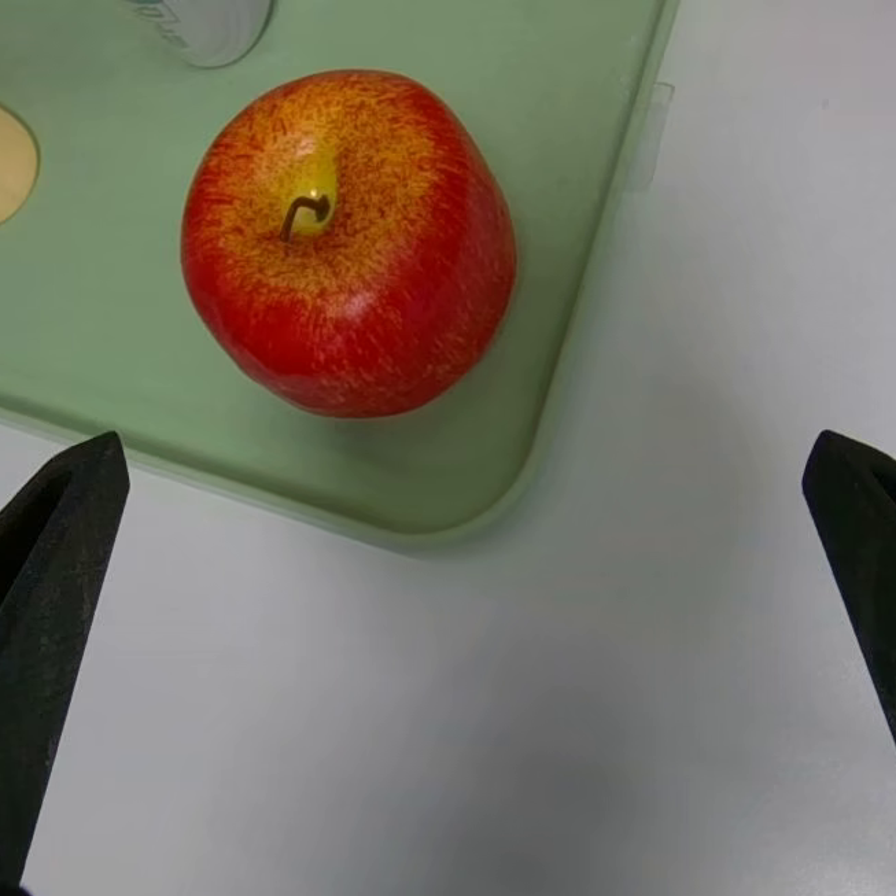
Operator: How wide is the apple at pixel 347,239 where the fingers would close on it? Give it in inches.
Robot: 2.8
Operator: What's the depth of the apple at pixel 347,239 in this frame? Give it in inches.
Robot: 7.4
